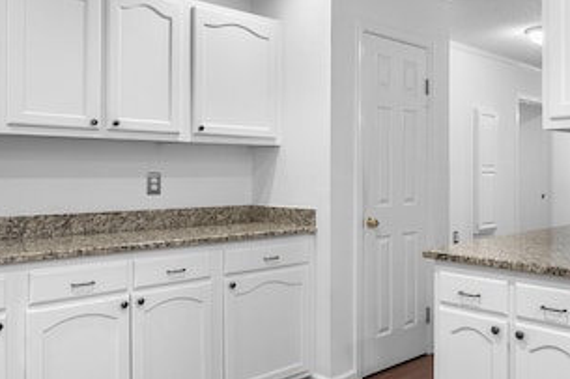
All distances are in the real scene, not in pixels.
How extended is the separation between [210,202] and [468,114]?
108 inches

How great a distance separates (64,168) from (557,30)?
7.97 feet

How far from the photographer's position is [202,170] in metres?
3.45

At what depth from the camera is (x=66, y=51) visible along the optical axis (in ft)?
8.81

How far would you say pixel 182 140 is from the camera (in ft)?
9.96

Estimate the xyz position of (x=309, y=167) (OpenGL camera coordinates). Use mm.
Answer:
(162, 132, -3223)

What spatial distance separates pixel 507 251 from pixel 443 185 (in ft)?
5.42

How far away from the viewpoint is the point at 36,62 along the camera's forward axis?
8.58ft

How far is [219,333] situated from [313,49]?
1.64 metres

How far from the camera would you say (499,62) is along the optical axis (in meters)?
5.31

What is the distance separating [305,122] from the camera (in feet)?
10.6

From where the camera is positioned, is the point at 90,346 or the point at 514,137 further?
the point at 514,137

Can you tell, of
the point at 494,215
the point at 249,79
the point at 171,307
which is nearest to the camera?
the point at 171,307

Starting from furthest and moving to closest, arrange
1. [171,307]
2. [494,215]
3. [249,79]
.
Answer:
[494,215] > [249,79] > [171,307]

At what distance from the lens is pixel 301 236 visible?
3.17m

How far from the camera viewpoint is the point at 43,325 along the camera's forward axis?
2.37 meters

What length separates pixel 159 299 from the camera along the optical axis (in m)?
2.67

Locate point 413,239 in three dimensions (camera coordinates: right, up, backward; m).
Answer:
(0.86, -0.33, -3.50)

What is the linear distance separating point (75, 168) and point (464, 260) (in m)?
2.06

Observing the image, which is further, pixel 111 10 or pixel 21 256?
pixel 111 10

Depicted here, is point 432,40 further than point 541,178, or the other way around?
point 541,178

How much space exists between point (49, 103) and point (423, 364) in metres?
2.58

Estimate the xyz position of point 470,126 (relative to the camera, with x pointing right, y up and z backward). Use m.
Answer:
(1.76, 0.60, -4.95)
